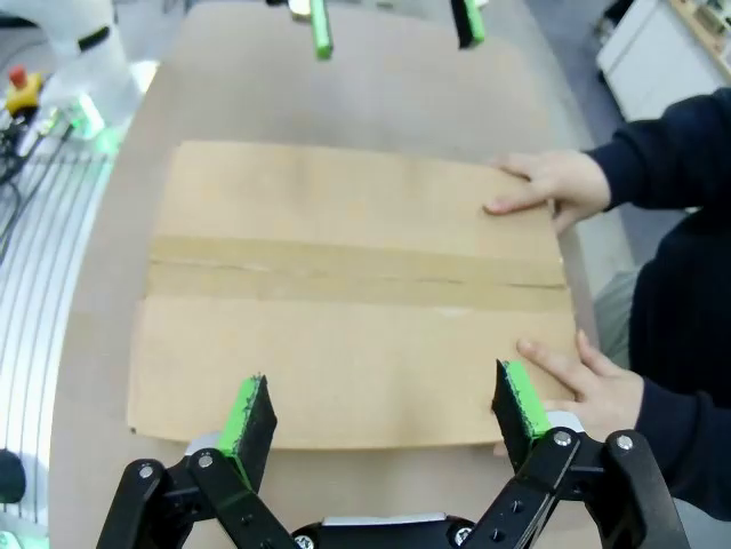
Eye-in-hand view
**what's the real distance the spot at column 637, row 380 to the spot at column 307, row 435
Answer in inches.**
About 10 in.

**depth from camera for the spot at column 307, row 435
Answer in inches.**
About 10 in.

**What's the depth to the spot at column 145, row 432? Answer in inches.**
About 9 in.

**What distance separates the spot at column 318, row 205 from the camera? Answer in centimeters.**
About 32 cm.

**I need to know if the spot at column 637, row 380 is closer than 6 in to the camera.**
No.

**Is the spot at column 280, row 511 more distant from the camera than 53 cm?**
No.

